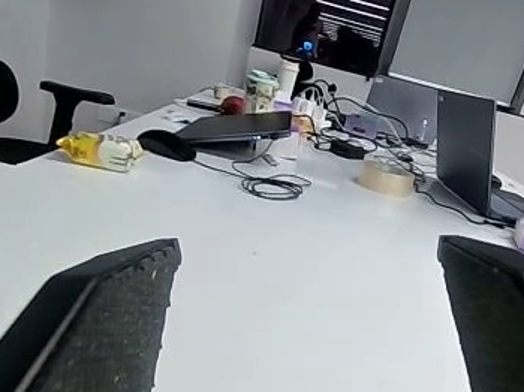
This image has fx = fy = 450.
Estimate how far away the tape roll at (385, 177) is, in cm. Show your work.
Actual size ≈ 10.6 cm
Opposite edges: (362, 170), (413, 184)
Apparent size = √((413 - 362)² + (184 - 170)²) = 53 px
Depth = focal length × actual size / apparent size = 450 × 10.6 / 53 = 90.0 cm
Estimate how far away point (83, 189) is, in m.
0.540
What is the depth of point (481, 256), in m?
0.083
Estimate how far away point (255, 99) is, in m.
1.116
